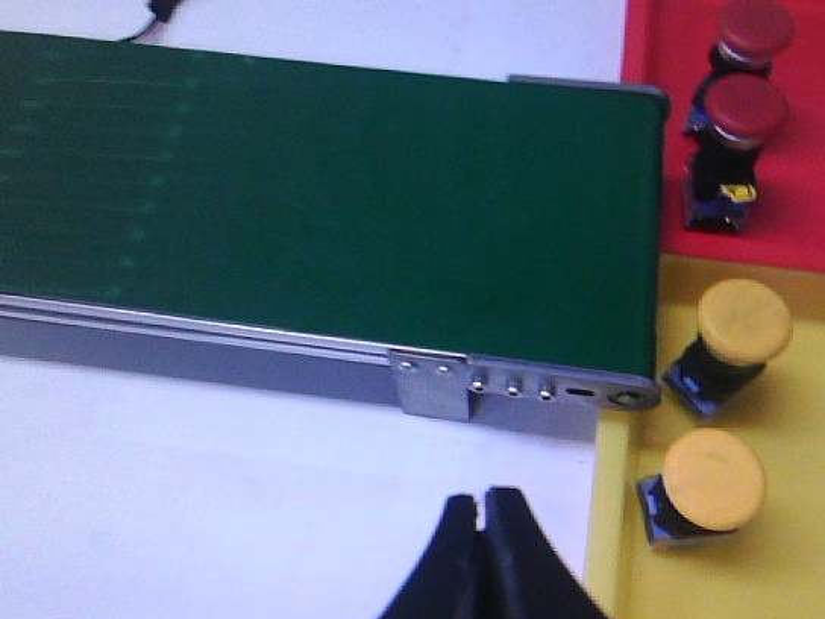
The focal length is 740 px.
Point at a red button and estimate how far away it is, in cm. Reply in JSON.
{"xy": [746, 106], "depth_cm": 35.0}
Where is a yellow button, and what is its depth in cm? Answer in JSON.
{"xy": [713, 474], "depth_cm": 27.7}
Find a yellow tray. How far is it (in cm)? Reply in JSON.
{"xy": [824, 618], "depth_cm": 32.3}
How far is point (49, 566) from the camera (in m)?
0.34
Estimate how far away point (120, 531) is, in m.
0.35
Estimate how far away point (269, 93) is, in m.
0.37
